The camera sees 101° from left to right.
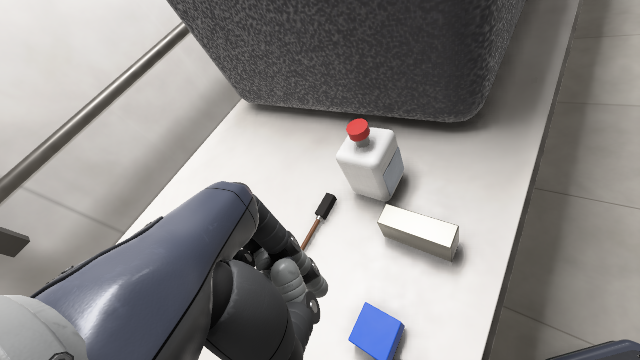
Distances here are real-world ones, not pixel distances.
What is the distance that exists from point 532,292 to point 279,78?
126.2cm

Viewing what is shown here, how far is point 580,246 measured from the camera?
3.611ft

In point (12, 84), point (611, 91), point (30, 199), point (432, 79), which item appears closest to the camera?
point (432, 79)

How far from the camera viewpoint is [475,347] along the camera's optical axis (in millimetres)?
361

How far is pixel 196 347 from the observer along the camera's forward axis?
0.242ft

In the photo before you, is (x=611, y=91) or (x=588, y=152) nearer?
(x=588, y=152)

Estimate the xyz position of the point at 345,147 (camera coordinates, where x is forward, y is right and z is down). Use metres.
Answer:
(0.488, 0.047, -0.060)

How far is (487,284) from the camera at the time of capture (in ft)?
1.30

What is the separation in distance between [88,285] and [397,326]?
1.316 ft

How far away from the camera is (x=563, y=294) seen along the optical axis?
3.402 feet

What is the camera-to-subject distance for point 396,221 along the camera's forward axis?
443 millimetres

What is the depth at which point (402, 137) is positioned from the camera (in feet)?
2.03

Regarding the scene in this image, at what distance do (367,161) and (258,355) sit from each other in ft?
1.26

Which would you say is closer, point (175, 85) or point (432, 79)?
point (432, 79)

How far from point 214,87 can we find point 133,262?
1.91m

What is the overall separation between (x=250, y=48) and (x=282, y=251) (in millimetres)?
658

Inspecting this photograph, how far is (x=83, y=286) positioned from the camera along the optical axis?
6.3cm

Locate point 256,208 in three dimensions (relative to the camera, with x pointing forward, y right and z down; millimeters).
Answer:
(133, -32, 14)

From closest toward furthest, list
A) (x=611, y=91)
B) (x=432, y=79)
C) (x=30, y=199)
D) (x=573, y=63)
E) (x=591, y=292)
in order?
(x=432, y=79) < (x=591, y=292) < (x=30, y=199) < (x=611, y=91) < (x=573, y=63)

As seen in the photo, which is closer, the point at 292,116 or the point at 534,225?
the point at 292,116

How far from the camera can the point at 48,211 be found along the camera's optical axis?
49.68 inches

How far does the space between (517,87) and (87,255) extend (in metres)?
1.96

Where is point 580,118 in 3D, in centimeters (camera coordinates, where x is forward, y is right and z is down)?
(140.4, 137.3, -32.4)
